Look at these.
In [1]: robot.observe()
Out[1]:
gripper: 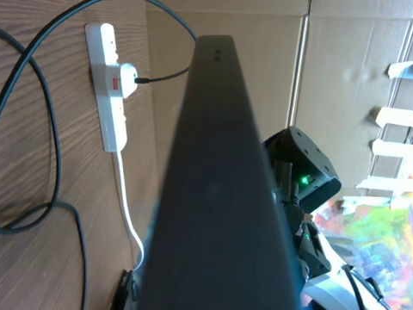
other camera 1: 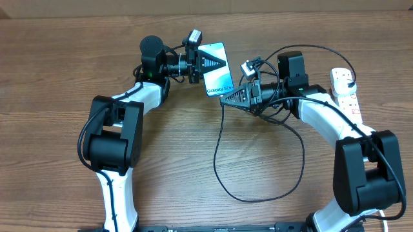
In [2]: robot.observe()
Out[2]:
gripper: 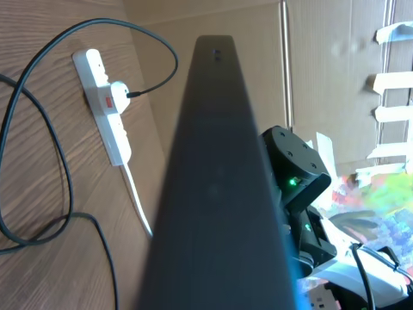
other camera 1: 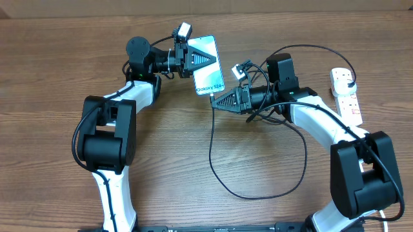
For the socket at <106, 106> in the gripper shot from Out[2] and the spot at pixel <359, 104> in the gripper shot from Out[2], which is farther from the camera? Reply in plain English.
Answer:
The spot at pixel <359, 104> in the gripper shot from Out[2] is the more distant one.
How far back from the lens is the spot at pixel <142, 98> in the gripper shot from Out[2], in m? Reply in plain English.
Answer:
0.812 m or so.
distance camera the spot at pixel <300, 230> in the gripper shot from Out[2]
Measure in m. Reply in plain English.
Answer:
I'd say 0.273 m.
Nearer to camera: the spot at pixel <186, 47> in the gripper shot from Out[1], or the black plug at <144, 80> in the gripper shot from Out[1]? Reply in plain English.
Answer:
That would be the black plug at <144, 80> in the gripper shot from Out[1].
